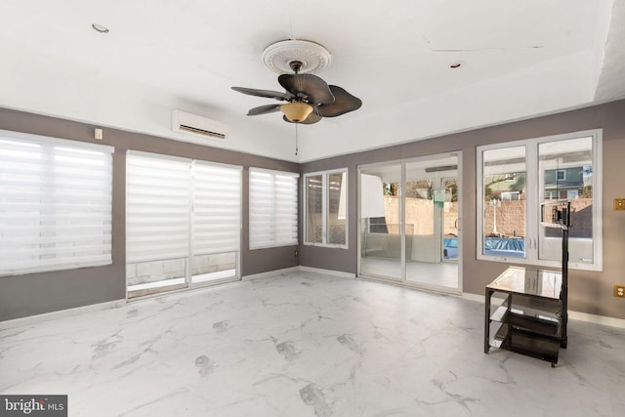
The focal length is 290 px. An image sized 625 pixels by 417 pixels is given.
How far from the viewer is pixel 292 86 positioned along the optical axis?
2.81 m

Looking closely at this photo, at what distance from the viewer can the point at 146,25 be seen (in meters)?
2.81

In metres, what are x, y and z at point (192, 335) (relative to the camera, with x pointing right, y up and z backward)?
(-1.29, -1.37, -3.11)

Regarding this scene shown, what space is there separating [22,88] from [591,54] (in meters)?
6.48

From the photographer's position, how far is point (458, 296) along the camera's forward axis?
4.50 m

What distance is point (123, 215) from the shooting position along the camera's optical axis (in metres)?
4.19

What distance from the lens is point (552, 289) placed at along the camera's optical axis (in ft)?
8.57

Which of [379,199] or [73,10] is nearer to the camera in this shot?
[73,10]

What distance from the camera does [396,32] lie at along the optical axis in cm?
290

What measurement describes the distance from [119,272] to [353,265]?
4000mm

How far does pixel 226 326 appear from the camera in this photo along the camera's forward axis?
3357 mm

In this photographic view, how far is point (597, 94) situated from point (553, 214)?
61.9 inches

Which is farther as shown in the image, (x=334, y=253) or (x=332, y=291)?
(x=334, y=253)

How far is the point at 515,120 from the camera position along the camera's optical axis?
3.94 metres

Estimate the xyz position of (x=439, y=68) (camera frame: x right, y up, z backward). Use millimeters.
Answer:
(1609, 1763, -3648)

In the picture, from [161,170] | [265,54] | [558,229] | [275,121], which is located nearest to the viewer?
[265,54]

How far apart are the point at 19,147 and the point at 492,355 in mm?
5578

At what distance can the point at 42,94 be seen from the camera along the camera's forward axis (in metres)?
3.46

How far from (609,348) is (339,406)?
279 centimetres

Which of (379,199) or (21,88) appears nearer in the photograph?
(21,88)

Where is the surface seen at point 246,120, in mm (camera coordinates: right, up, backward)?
(-1270, 1693, -5566)

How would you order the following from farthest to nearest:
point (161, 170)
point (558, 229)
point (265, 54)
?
point (161, 170) → point (558, 229) → point (265, 54)

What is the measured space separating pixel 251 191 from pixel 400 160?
295cm
